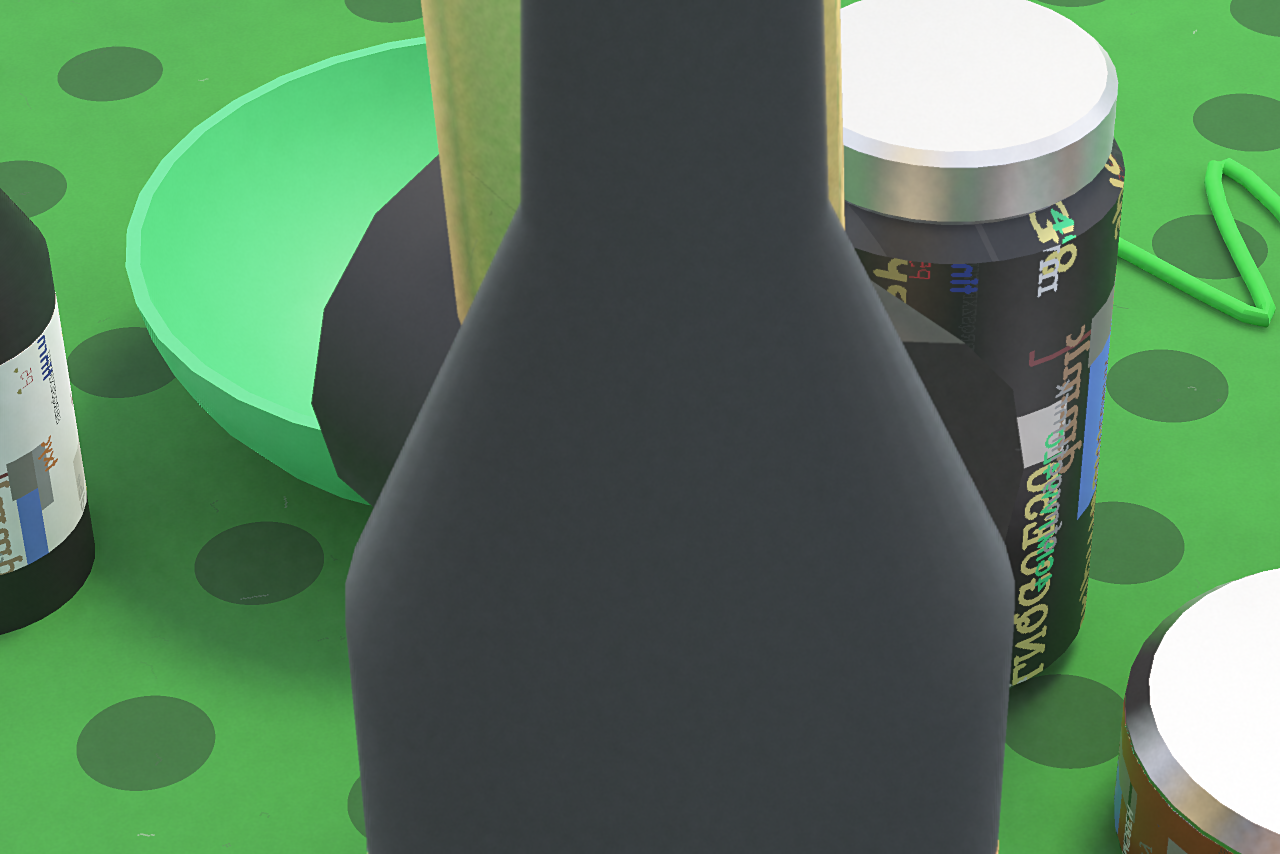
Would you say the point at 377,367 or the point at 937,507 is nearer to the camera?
the point at 937,507

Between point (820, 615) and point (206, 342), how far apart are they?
0.368 metres

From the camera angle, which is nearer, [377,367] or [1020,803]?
[377,367]

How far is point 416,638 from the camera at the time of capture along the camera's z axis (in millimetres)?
342

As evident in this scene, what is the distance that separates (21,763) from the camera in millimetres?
610

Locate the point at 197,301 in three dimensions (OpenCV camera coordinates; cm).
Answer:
(-9.5, -2.7, 68.5)

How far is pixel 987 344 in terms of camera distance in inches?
22.06

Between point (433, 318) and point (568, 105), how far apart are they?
164mm

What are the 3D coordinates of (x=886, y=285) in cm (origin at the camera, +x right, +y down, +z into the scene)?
(4.3, -2.5, 55.5)

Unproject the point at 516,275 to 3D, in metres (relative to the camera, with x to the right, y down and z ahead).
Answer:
(-0.013, -0.016, 0.329)

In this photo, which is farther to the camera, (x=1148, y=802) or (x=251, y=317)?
(x=251, y=317)

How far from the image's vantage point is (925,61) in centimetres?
56.4

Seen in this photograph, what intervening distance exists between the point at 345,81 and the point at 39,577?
5.81 inches

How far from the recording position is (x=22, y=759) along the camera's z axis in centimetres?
61.1

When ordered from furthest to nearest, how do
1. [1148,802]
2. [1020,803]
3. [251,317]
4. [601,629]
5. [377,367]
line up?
1. [251,317]
2. [1020,803]
3. [1148,802]
4. [377,367]
5. [601,629]

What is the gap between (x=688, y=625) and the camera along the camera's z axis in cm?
32.7

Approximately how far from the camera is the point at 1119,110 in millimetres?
788

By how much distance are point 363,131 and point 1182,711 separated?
256 mm

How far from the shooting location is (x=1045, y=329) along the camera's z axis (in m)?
0.563

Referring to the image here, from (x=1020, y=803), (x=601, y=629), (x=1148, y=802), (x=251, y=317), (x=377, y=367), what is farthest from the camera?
(x=251, y=317)

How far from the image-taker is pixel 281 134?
71.6 cm

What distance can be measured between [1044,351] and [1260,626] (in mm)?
67

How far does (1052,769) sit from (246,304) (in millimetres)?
211
